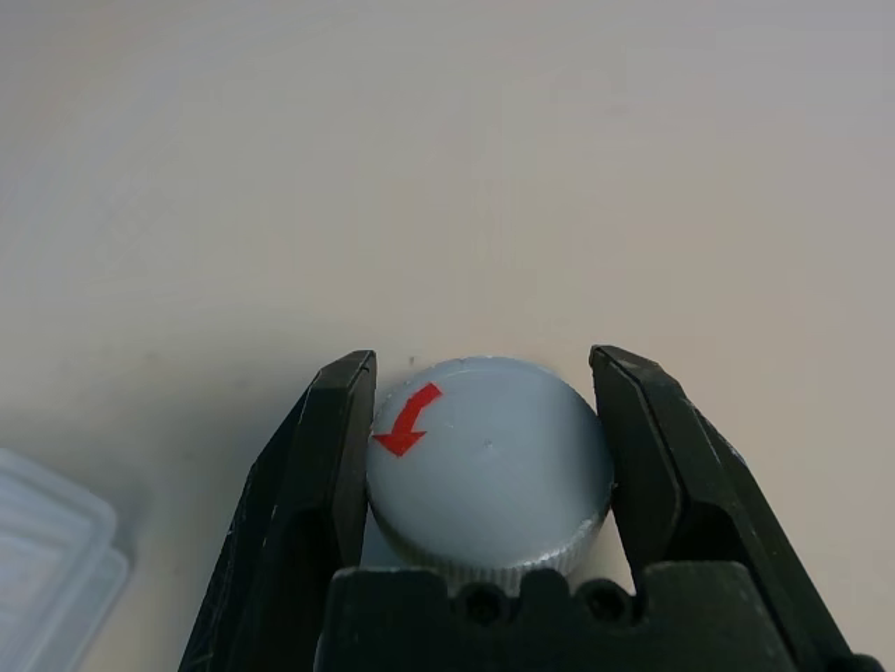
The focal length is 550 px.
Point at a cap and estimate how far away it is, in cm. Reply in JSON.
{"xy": [490, 465], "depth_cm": 10.2}
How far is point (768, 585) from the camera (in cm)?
6.5
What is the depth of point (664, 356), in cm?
16.3
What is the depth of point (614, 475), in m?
0.11
